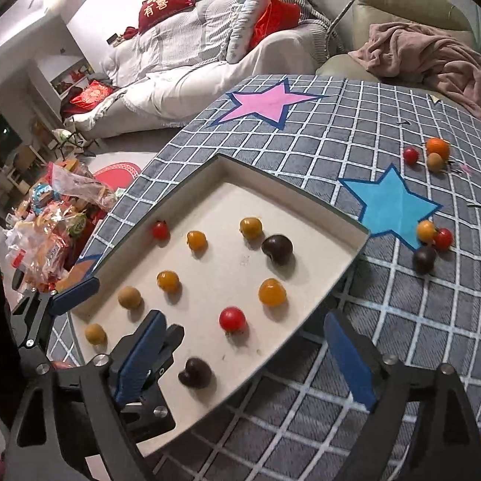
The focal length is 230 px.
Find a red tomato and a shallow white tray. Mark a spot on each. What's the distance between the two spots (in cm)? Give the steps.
Red tomato: at (232, 319), depth ≈ 17.9 cm
Shallow white tray: at (226, 190), depth ≈ 28.0 cm
Offset across the image ≈ 13.3 cm
Depth offset = 28.0 - 17.9 = 10.1 cm
Straight-line distance = √(offset across the image² + depth offset²) = √(13.3² + 10.1²) = 16.7 cm
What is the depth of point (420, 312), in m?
0.15
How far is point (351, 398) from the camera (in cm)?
14.1
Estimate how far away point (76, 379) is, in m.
0.06
